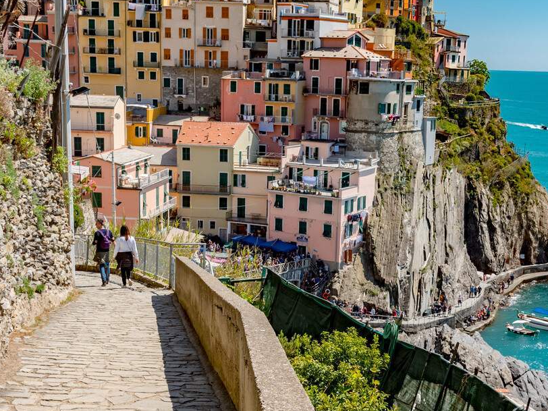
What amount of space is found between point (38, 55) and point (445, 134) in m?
54.4

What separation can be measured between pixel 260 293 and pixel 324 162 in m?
43.2

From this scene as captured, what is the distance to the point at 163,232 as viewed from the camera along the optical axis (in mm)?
39203

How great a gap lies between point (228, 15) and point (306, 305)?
5875 cm

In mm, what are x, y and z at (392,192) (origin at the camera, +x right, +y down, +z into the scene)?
(9868, -1077, 59901)

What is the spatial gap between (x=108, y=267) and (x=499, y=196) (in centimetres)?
5969

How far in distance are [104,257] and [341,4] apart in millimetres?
64815

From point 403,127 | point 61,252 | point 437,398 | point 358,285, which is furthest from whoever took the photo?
point 403,127

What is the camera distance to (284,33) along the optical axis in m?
69.1

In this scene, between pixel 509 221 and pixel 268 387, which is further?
pixel 509 221

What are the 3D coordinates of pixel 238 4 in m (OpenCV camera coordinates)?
(-3.13, -18.56, 69.02)

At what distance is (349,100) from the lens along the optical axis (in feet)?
211

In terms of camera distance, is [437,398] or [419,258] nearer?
[437,398]

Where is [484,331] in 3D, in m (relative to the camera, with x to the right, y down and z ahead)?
(16.10, 9.59, 54.43)

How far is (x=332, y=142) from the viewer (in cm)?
6358

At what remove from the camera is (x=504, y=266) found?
68221 mm

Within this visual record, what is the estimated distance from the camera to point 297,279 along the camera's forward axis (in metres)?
52.6

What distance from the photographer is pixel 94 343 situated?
10693mm

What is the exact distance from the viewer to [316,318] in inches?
554

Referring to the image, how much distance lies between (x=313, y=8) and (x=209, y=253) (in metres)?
32.5

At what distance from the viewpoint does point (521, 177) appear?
7395cm

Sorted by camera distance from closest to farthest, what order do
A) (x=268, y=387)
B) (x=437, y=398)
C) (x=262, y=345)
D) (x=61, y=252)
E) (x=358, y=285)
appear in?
(x=268, y=387)
(x=262, y=345)
(x=437, y=398)
(x=61, y=252)
(x=358, y=285)

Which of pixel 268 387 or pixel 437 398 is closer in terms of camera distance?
pixel 268 387
